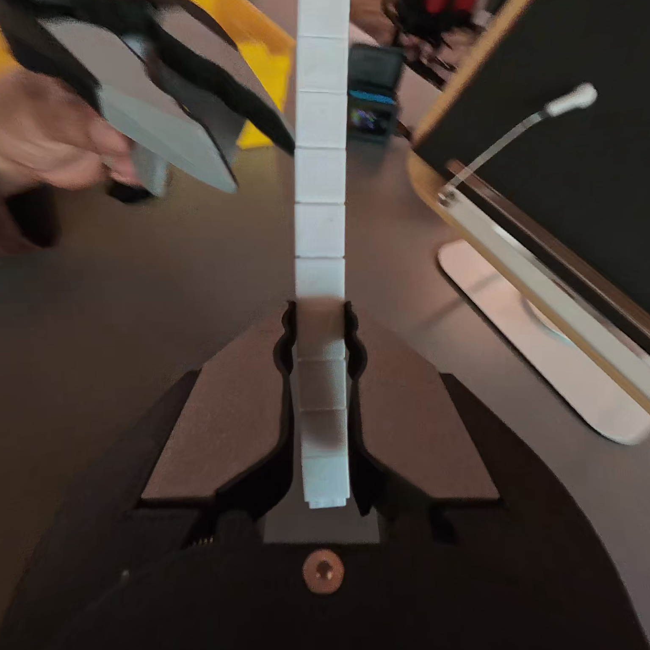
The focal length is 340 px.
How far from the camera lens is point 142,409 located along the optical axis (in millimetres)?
214

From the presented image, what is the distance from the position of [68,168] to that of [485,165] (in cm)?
27.7

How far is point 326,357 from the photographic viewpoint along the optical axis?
13.6 cm

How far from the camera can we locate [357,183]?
1.334ft

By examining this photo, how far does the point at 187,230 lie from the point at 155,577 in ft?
1.019

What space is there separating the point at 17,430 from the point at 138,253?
0.508 ft

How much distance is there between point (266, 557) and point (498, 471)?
4.8cm

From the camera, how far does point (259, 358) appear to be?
9.9 centimetres

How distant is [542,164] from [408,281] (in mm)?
132

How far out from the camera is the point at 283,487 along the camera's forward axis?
0.073 m

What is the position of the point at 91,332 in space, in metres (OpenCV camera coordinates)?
(-0.165, 0.006, 0.238)

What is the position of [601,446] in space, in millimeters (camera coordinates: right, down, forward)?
(207, 92, 255)

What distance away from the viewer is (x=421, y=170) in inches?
10.94

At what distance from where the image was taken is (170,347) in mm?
242

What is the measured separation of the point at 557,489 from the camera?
0.212 ft

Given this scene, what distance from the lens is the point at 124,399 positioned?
0.704ft

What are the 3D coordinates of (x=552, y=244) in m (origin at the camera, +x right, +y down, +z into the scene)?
(0.142, -0.050, 0.217)
